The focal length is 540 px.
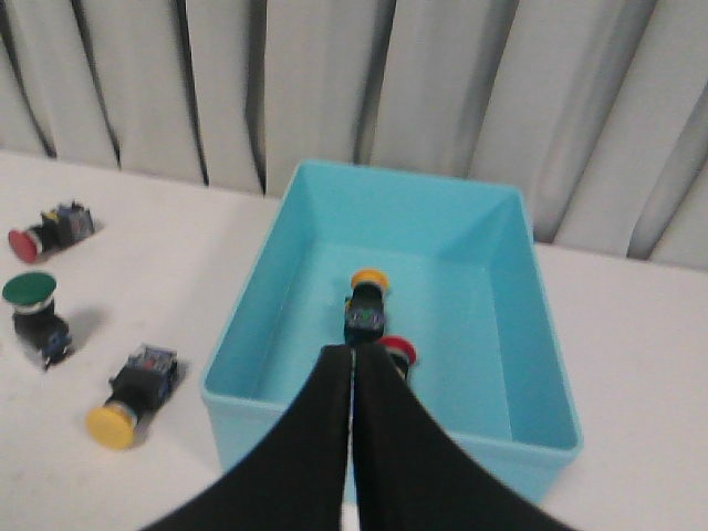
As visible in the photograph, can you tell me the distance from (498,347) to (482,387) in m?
0.05

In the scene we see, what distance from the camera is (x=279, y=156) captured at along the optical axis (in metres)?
0.65

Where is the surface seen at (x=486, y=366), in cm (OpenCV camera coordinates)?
(12.4, 10.5, 50.0)

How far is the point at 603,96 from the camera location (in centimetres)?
56.3

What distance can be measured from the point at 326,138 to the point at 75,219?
287mm

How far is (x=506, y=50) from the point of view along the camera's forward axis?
0.53m

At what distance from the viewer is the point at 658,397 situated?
0.50 meters

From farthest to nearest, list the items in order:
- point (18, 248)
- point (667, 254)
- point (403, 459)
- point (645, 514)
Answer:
point (667, 254) > point (18, 248) > point (645, 514) > point (403, 459)

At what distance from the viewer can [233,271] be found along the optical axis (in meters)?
0.59

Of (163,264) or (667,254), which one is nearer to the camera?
(163,264)

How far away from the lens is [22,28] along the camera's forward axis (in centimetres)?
57.8

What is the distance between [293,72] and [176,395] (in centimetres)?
34.1

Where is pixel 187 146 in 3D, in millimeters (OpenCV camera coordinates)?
(-201, -131, 674)

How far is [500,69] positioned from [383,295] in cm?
25.4

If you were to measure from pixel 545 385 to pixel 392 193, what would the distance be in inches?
10.37

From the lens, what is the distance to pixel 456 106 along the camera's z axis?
0.59 metres

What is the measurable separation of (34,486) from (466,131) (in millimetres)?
514

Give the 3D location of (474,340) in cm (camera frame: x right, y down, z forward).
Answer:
(11.9, 8.5, 52.6)

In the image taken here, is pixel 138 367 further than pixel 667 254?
No

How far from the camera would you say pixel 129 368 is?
43.6 cm

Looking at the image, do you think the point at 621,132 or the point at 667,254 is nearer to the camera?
the point at 621,132

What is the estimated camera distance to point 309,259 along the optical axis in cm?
60.3

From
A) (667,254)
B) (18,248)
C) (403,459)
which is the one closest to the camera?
(403,459)
